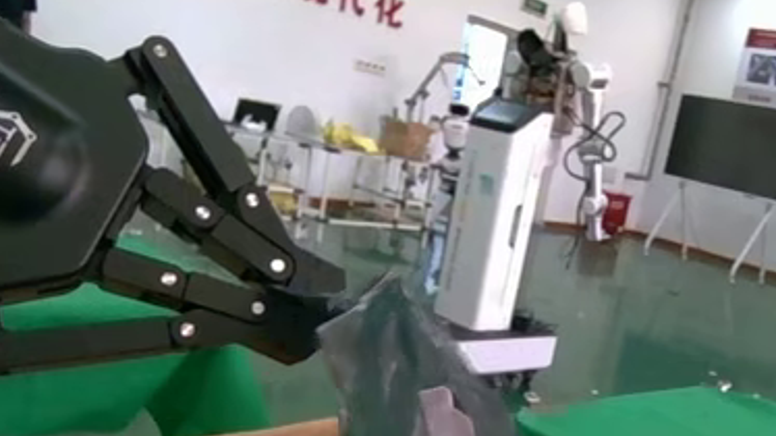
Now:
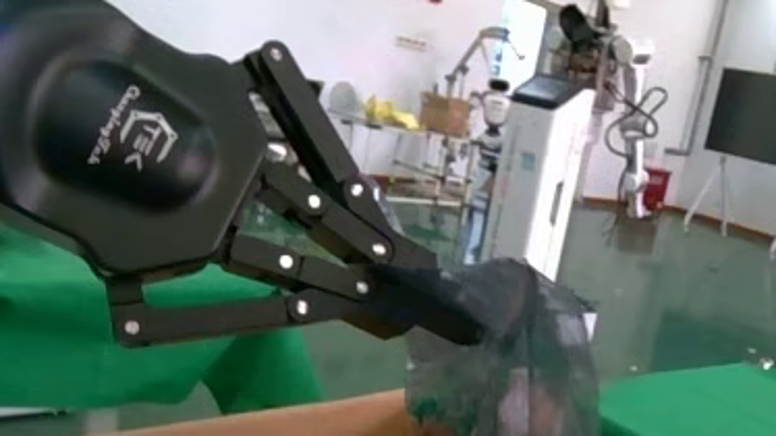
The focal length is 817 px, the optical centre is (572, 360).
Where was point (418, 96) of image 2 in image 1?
[377, 120]
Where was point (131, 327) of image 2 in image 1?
out of view
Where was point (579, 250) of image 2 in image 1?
[540, 273]
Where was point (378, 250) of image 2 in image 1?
[277, 266]
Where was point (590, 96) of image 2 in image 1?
[548, 120]
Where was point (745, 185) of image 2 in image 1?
[705, 209]
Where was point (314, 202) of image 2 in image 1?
[203, 213]
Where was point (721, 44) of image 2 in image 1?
[679, 71]
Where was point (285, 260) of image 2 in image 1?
[168, 278]
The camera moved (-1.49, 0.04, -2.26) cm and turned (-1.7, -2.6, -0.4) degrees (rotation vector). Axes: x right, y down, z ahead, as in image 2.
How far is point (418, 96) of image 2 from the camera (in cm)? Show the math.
In image 1: (377, 120)
Lens distortion: small
With the camera's turn undone = (377, 120) rotated by (1.7, 2.6, 0.4) degrees = (416, 95)
Parallax in x = 416 - 418 = -2 px, too small to triangulate
Depth by eye ≈ 630.3 cm
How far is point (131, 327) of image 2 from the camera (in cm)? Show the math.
In image 1: out of view, so can't triangulate
Depth by eye ≈ 24.6 cm
